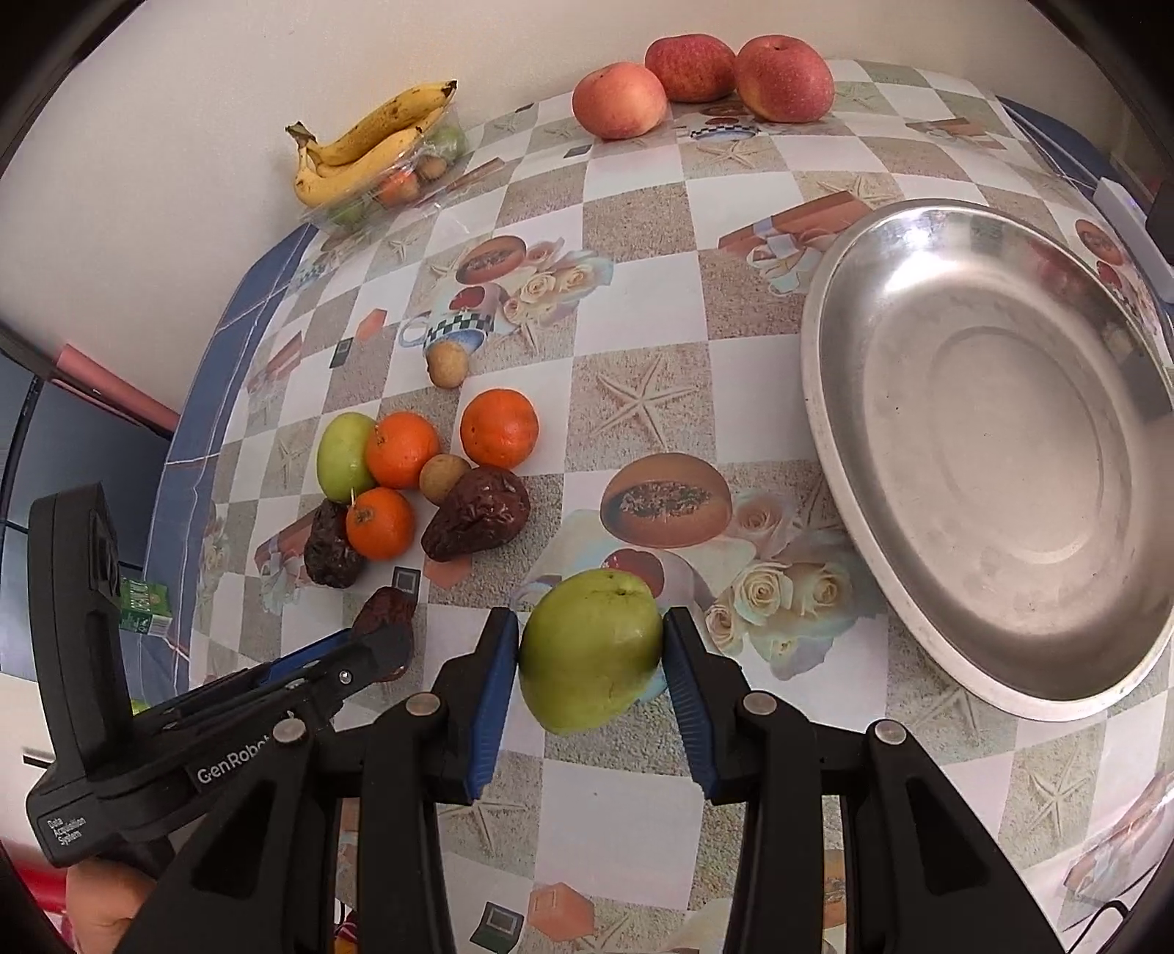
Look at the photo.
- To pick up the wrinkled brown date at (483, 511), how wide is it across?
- approximately 1.2 in
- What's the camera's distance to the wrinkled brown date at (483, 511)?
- approximately 6.8 in
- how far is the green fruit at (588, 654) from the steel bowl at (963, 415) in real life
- approximately 7.1 in
